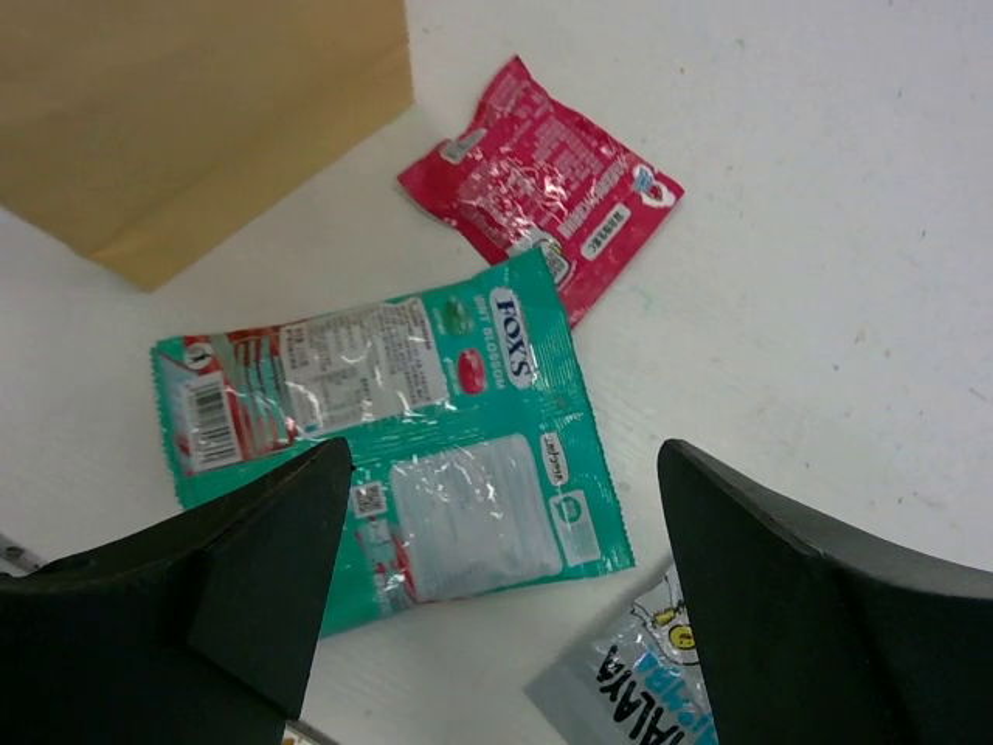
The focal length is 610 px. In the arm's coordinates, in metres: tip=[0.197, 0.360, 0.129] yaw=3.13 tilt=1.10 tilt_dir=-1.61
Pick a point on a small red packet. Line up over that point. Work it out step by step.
Small red packet: pixel (532, 177)
Going straight down, the gripper lands at: (493, 481)
Error right in the image ~ 0.016 m
Error up in the image ~ 0.136 m
Image right, in the arm's axes = (cos(yaw), sin(yaw)) = (cos(3.13), sin(3.13)) = (-1.000, 0.012)
Image up, in the arm's axes = (-sin(yaw), cos(yaw)) = (-0.012, -1.000)
Move = error right * image right + error up * image up = 0.016 * (-1.000, 0.012) + 0.136 * (-0.012, -1.000) = (-0.018, -0.136) m
Target = tip + move = (0.197, 0.360) + (-0.018, -0.136) = (0.179, 0.224) m
Distance to move = sqrt((-0.018)**2 + (-0.136)**2) = 0.137 m
Lined up already (within 0.02 m)? 0.137 >= 0.02, so no
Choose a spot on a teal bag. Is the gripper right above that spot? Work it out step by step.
Teal bag: pixel (453, 391)
Going straight down, the gripper lands at: (493, 481)
Error right in the image ~ -0.016 m
Error up in the image ~ 0.036 m
Image right, in the arm's axes = (cos(yaw), sin(yaw)) = (cos(3.13), sin(3.13)) = (-1.000, 0.012)
Image up, in the arm's axes = (-sin(yaw), cos(yaw)) = (-0.012, -1.000)
Move = error right * image right + error up * image up = -0.016 * (-1.000, 0.012) + 0.036 * (-0.012, -1.000) = (0.016, -0.036) m
Target = tip + move = (0.197, 0.360) + (0.016, -0.036) = (0.213, 0.324) m
Distance to move = sqrt(0.016**2 + (-0.036)**2) = 0.039 m
Lined up (within 0.02 m)? 0.039 >= 0.02, so no
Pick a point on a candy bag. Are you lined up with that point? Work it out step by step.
Candy bag: pixel (626, 686)
Going straight down, the gripper lands at: (493, 481)
Error right in the image ~ 0.055 m
Error up in the image ~ -0.082 m
Image right, in the arm's axes = (cos(yaw), sin(yaw)) = (cos(3.13), sin(3.13)) = (-1.000, 0.012)
Image up, in the arm's axes = (-sin(yaw), cos(yaw)) = (-0.012, -1.000)
Move = error right * image right + error up * image up = 0.055 * (-1.000, 0.012) + (-0.082) * (-0.012, -1.000) = (-0.054, 0.083) m
Target = tip + move = (0.197, 0.360) + (-0.054, 0.083) = (0.143, 0.443) m
Distance to move = sqrt((-0.054)**2 + 0.083**2) = 0.099 m
Lined up (within 0.02 m)? 0.099 >= 0.02, so no
